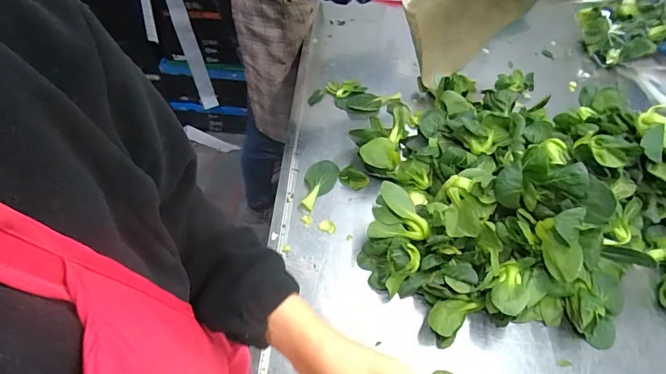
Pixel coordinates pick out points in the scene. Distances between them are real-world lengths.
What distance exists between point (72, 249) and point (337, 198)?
552 mm

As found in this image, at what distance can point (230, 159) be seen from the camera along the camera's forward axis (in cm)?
183.2

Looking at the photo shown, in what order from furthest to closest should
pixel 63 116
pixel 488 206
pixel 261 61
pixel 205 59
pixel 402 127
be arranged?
pixel 205 59, pixel 261 61, pixel 402 127, pixel 488 206, pixel 63 116

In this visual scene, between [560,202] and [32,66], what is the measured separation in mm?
641

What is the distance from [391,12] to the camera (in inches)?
40.59

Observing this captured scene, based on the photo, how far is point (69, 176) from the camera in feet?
0.645

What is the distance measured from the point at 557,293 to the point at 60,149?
62.6 cm

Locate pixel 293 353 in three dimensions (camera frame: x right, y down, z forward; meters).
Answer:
(-0.035, 0.148, 0.359)

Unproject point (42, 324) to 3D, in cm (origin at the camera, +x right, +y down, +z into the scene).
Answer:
(-11.6, 5.5, 15.8)

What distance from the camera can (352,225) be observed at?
0.691 m

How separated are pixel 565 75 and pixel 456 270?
76.1cm

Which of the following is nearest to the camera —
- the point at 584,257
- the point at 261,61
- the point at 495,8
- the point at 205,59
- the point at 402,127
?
the point at 584,257

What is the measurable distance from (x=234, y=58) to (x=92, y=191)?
1431 mm

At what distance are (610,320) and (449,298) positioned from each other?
0.252 metres

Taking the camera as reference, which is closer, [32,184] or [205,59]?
[32,184]

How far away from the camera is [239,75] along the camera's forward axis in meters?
1.602

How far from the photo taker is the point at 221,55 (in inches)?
60.14

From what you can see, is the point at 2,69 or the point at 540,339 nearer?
the point at 2,69

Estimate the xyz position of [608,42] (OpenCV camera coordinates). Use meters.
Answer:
(0.669, -0.354, 1.004)

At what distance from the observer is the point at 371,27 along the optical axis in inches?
43.23

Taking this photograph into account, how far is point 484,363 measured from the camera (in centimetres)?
59.0

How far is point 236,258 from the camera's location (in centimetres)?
36.1
